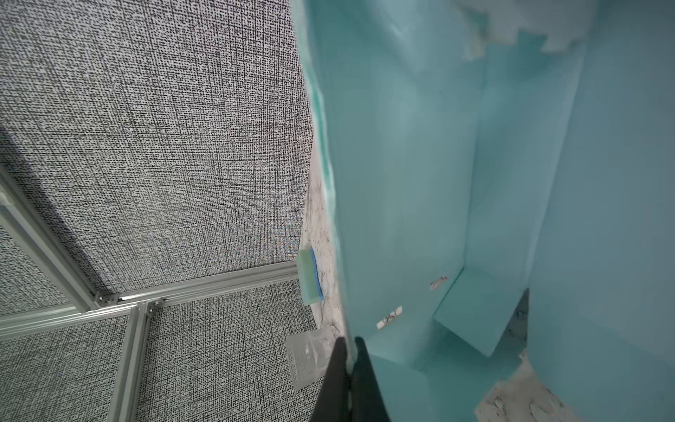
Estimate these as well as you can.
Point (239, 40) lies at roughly 37 cm from the camera.
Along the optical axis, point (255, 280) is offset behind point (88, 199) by 27 cm.
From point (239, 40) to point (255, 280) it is 55 cm.
